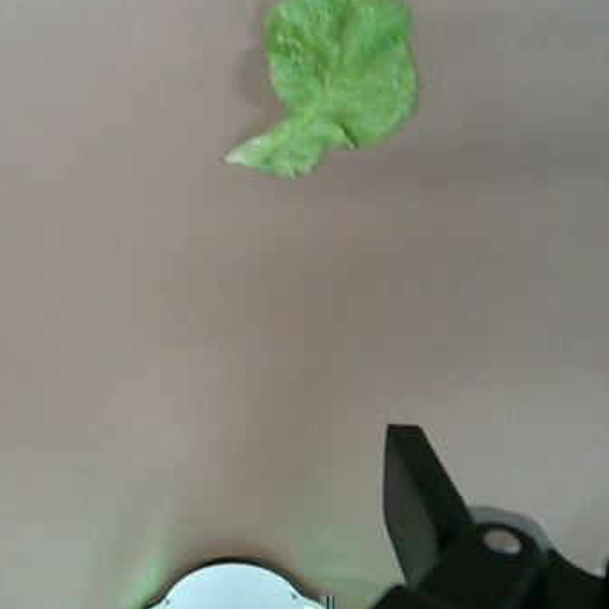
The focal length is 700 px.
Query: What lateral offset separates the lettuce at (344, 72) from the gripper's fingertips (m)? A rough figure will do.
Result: Right: 0.10 metres.
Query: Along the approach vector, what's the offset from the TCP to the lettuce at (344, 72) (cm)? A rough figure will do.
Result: 37 centimetres.
